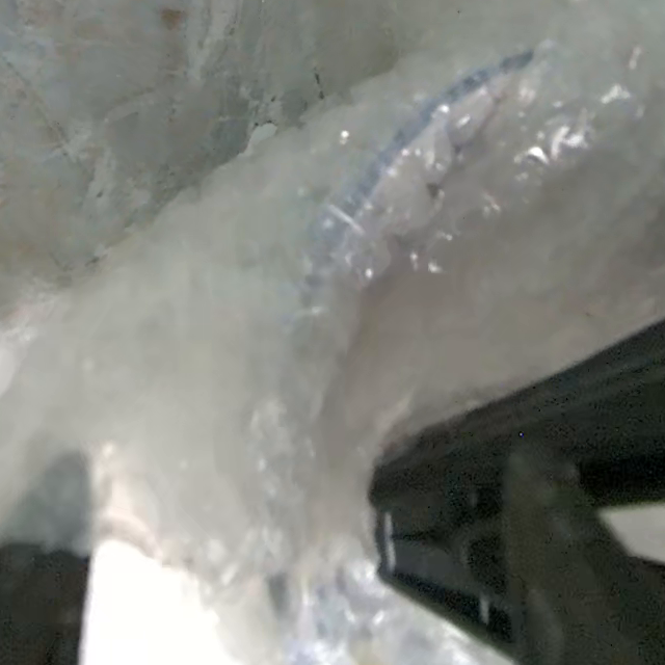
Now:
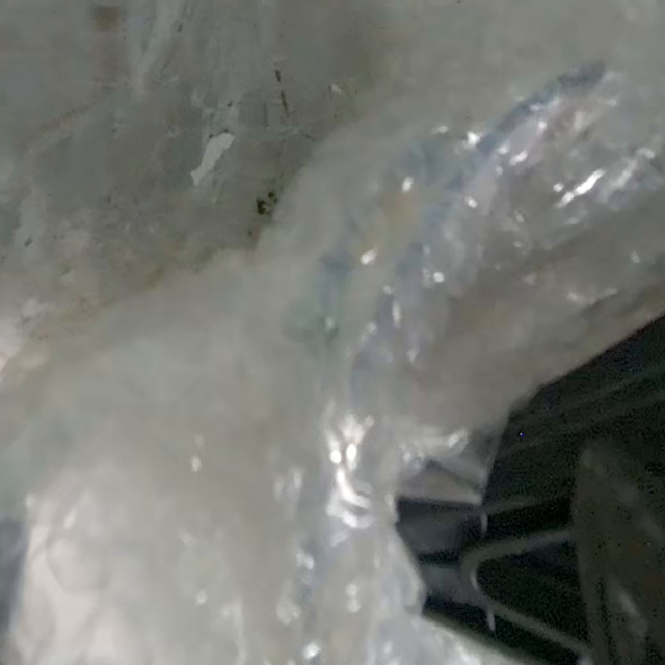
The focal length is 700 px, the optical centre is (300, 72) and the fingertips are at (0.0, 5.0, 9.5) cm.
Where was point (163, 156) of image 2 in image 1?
[214, 136]
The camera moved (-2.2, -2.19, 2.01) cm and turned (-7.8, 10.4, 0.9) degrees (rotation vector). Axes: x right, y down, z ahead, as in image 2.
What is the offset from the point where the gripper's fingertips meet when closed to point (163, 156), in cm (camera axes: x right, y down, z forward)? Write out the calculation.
Match in image 1: (214, 136)
Lens distortion: small
Without the rotation = (214, 136) rotated by (7.8, -10.4, -0.9) degrees = (81, 43)
Shift in y = 43 − 156 = -113 px
Pixels from centre = 43 − 72 = -29 px
Depth = (focal length × move down − pixels from centre × move ahead) / shift = (700 × (-2.19) − (-29) × 2.01) / (-113) = (-1533 − (-58.29)) / (-113) = -1474.71 / (-113) = 13.1 cm
Right of the camera ≈ -2.5 cm
Down from the camera ≈ 1.4 cm
From the fingertips = (right, down, depth) − fingertips = (-2.5, 1.4, 13.1) − (0.0, 5.0, 9.5) = (-2.5, -3.6, 3.6) cm
If I closed now, would that point be between the fingertips? no
